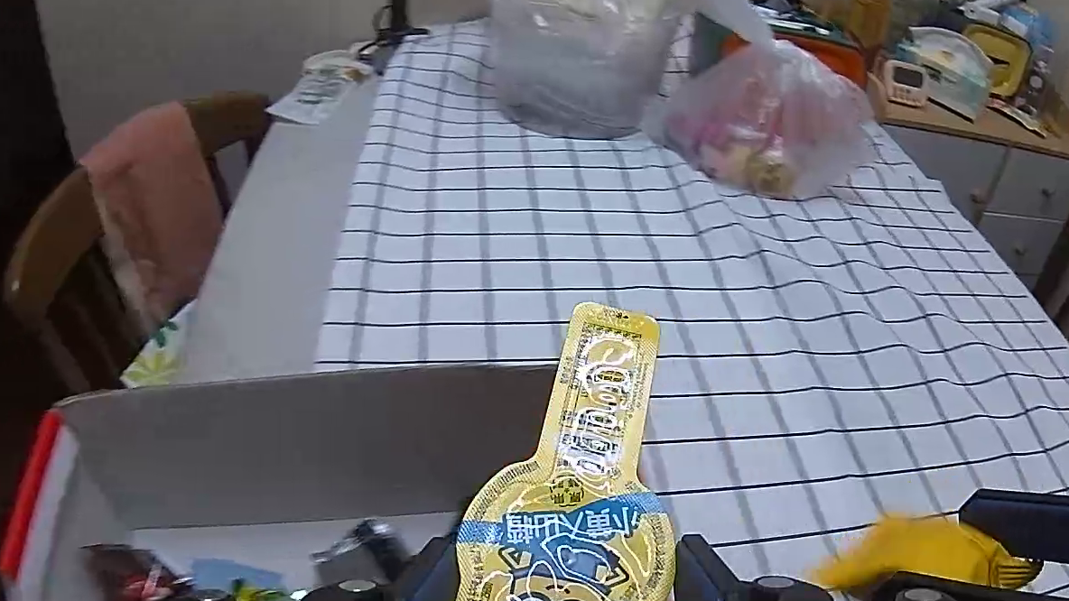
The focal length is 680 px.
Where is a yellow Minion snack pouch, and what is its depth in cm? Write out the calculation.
Pixel: (573, 558)
Endpoints: (464, 514), (674, 535)
Size in the image = √((674 − 464)² + (535 − 514)²) = 211 px
Actual size ≈ 4.9 cm
Distance from the camera = focal length × actual size ÷ size in the image = 680 × 4.9 ÷ 211 = 15.8 cm
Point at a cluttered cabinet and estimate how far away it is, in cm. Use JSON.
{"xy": [971, 69], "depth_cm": 83.3}
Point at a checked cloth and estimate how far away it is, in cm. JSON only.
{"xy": [754, 294], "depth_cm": 53.2}
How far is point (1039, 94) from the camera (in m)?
0.947
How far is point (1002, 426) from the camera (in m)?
0.455
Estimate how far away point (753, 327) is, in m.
0.504
